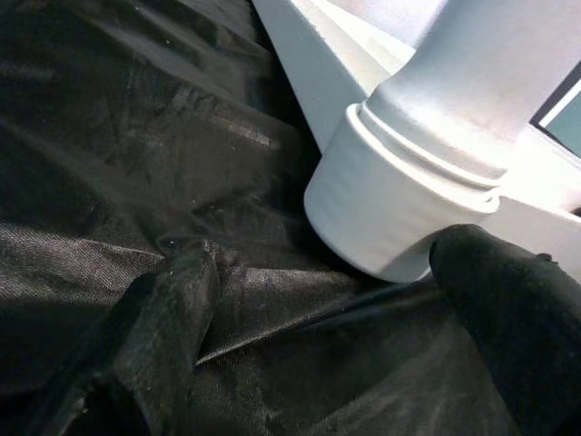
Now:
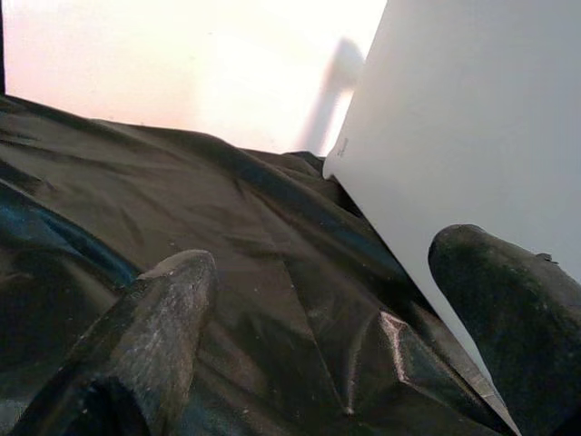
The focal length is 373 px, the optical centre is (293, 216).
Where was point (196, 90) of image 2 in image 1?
out of view
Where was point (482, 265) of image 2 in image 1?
on the gripper
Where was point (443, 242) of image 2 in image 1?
on the gripper
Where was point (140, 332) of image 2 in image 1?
on the gripper
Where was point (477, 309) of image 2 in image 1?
on the gripper
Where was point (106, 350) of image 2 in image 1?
on the gripper
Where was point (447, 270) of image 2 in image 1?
on the gripper
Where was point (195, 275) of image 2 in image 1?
on the gripper
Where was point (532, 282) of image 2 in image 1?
on the gripper
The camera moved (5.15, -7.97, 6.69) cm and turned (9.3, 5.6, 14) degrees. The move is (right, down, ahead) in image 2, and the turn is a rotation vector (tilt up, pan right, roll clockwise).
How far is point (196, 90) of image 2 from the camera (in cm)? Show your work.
Match in image 1: out of view, so can't triangulate
Depth by eye ≈ 56.5 cm
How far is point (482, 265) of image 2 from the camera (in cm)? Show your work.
Match in image 1: it moves with the camera, so can't triangulate
Depth by eye ≈ 8.2 cm
